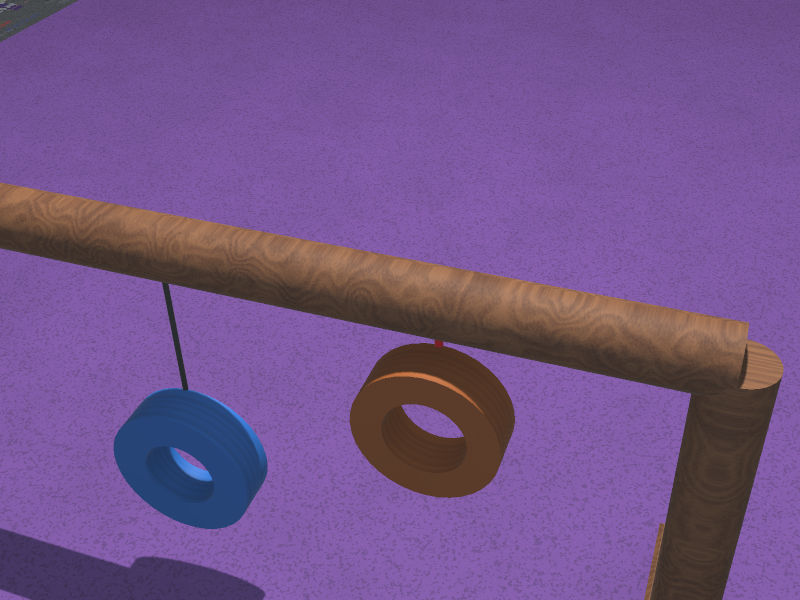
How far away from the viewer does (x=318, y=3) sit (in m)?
1.078

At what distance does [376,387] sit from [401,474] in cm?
4.1

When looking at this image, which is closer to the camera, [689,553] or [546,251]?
[689,553]

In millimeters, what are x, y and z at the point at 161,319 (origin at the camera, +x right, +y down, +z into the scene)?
(-149, 12, 629)

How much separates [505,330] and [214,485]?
0.517 ft

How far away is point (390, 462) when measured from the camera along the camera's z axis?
36.8cm

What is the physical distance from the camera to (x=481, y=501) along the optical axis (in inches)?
19.75

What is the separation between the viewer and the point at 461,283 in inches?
12.97

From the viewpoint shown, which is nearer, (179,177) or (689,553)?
(689,553)

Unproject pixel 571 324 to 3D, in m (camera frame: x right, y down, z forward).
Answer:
(0.054, 0.008, 0.316)

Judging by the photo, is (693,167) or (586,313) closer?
(586,313)

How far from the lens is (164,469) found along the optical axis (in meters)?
0.433

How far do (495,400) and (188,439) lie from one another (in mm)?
132

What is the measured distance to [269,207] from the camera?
0.736m

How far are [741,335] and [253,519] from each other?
277 millimetres

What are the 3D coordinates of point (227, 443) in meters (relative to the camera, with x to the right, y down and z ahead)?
(-0.069, 0.058, 0.402)

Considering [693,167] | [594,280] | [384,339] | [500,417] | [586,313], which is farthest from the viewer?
[693,167]

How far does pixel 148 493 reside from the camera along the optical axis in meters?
0.433

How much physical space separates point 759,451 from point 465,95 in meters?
0.608

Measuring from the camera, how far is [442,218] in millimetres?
719

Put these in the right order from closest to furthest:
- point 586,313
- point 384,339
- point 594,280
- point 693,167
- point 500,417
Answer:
point 586,313 < point 500,417 < point 384,339 < point 594,280 < point 693,167

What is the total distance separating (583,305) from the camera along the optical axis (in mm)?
318

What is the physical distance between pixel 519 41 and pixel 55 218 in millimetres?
693
